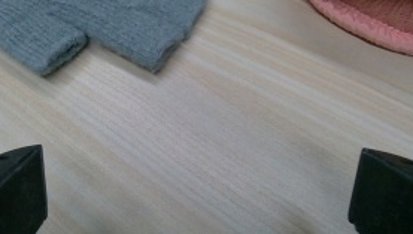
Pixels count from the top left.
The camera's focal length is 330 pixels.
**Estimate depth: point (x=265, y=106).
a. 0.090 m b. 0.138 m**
b

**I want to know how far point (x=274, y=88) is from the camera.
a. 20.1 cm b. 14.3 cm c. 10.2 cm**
b

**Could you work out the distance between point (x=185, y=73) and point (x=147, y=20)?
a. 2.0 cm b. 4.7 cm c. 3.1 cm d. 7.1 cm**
c

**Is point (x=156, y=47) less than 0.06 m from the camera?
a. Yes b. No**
b

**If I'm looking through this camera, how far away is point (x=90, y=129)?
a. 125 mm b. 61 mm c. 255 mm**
a

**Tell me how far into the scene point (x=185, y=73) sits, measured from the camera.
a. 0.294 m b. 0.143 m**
b

